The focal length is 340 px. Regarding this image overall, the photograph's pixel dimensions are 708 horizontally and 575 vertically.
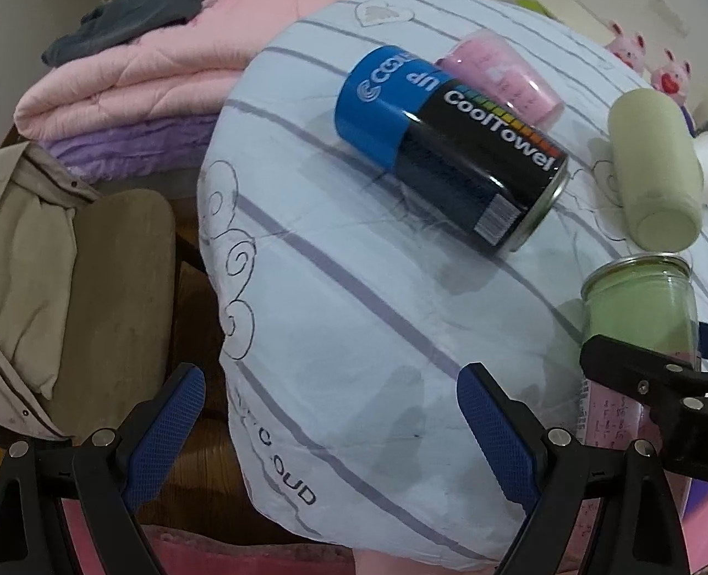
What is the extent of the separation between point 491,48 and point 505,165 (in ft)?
0.327

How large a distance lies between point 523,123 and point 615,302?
8.7 centimetres

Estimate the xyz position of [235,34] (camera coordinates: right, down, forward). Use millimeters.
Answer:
(-237, -523, 527)

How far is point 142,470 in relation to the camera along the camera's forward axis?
62 mm

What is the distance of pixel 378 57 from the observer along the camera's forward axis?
0.450ft

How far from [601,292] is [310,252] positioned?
5.48 inches

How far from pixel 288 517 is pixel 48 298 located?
1.864 feet

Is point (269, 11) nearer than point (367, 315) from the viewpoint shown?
No

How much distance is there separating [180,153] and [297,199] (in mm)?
751

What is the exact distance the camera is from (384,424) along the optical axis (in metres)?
0.137

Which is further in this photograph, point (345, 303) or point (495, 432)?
point (345, 303)

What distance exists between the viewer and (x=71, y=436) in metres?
0.374

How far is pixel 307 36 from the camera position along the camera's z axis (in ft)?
0.780

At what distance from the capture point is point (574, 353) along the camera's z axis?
147mm

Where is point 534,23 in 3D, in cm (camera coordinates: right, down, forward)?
(23.4, -32.0, 27.9)

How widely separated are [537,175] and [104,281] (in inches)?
23.86

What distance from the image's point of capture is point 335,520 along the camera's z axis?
14.0 cm

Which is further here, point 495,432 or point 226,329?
point 226,329

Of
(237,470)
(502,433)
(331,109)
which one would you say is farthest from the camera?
(237,470)

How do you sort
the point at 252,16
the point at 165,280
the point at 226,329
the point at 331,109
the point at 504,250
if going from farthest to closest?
the point at 252,16
the point at 165,280
the point at 331,109
the point at 226,329
the point at 504,250

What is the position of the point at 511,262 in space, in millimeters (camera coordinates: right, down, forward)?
(82, -12, 163)

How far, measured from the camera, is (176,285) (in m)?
0.489

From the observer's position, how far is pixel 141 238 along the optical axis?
488 mm
